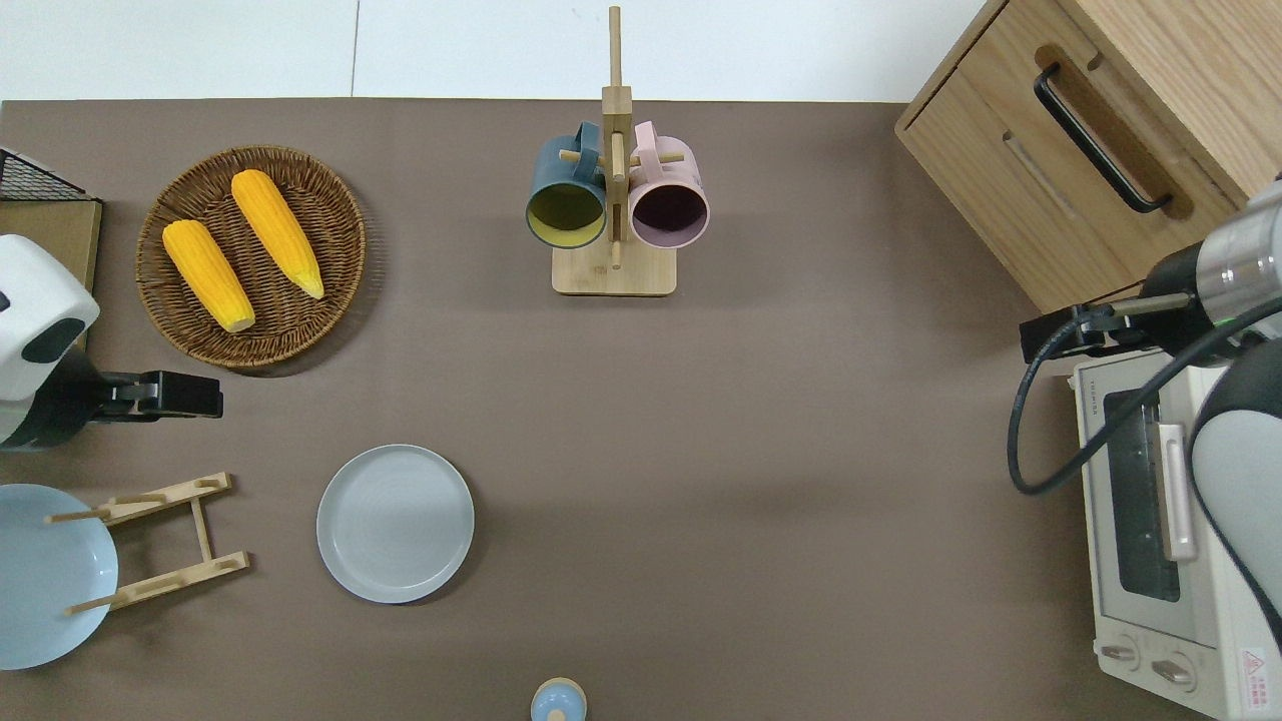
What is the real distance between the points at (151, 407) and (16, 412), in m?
0.077
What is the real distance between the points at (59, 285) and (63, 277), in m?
0.007
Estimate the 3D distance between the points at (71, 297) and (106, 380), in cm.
9.6
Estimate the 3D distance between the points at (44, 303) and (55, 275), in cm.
1.8
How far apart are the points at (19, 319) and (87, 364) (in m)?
0.083
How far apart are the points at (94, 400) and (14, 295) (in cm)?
9.4
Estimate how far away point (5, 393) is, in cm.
37.1
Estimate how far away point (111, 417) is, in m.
0.478
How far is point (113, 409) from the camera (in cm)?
46.5
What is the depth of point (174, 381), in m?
0.477
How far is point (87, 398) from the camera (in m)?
0.441
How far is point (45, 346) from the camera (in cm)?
38.3
